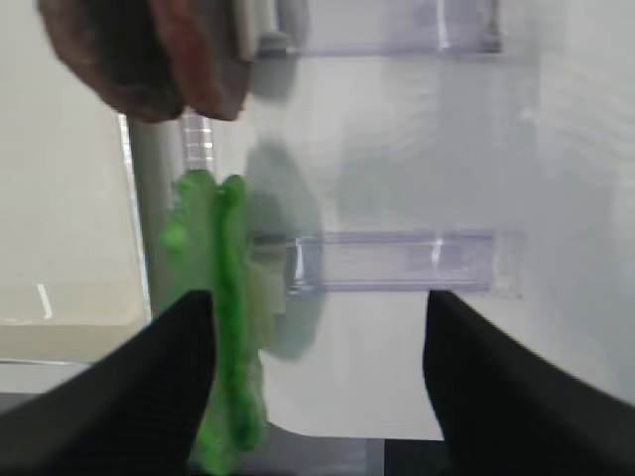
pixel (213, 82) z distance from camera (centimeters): 17.6
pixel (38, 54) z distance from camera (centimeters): 24.7
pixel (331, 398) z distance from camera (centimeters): 29.4
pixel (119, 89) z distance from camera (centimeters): 18.4
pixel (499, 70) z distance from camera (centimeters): 24.2
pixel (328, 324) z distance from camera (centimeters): 28.1
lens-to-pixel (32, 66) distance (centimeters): 24.9
